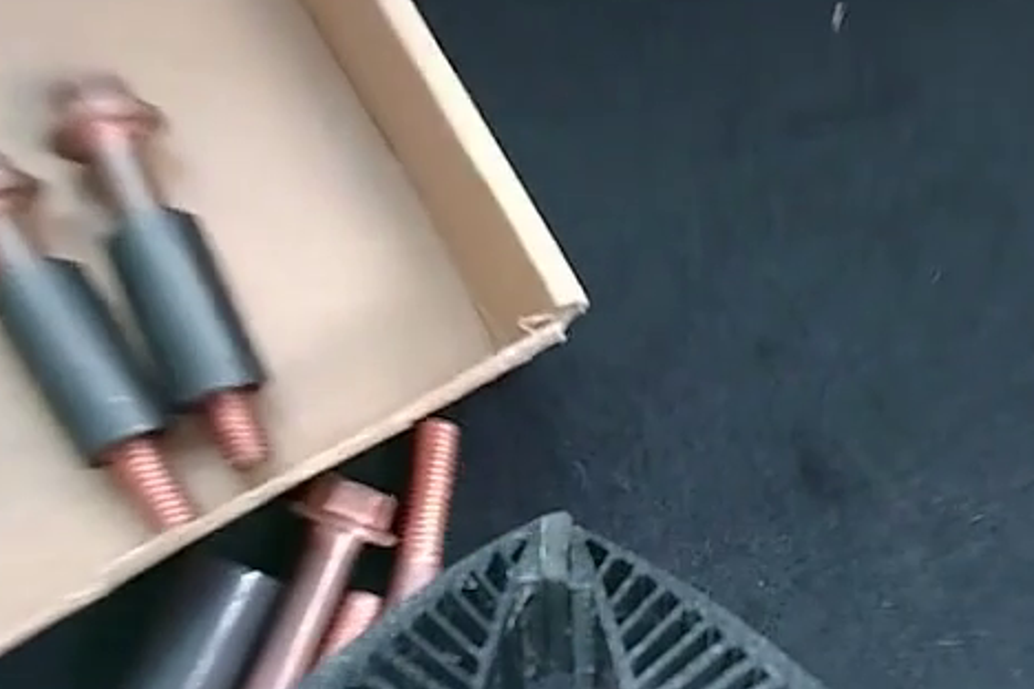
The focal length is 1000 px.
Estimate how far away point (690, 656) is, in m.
0.104
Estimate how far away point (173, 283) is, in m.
0.164
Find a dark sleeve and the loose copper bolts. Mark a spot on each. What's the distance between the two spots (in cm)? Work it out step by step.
Dark sleeve: at (188, 659), depth ≈ 15.7 cm
Loose copper bolts: at (354, 548), depth ≈ 17.0 cm
Gap across the image ≈ 2.7 cm
Depth gap = 17.0 - 15.7 = 1.3 cm
Total distance = sqrt(gap across the image^2 + depth gap^2) = sqrt(2.7^2 + 1.3^2) = 3.0 cm
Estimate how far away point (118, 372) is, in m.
0.160
